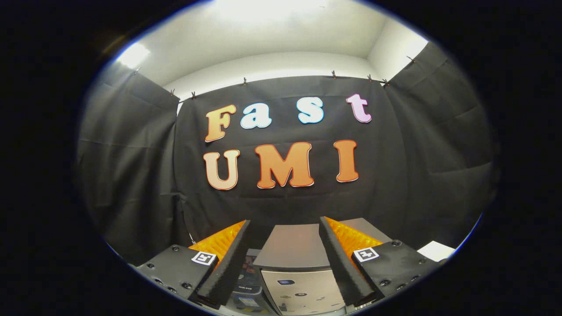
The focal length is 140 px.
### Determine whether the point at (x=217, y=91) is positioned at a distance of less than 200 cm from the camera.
yes

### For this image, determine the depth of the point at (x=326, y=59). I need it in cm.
Depth: 112.1 cm.

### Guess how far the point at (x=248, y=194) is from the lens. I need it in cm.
That's 89.8 cm.

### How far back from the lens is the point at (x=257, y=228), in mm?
Roughly 856 mm from the viewpoint.

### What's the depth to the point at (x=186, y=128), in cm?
Somewhere near 99.8 cm.

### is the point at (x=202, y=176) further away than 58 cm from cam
yes

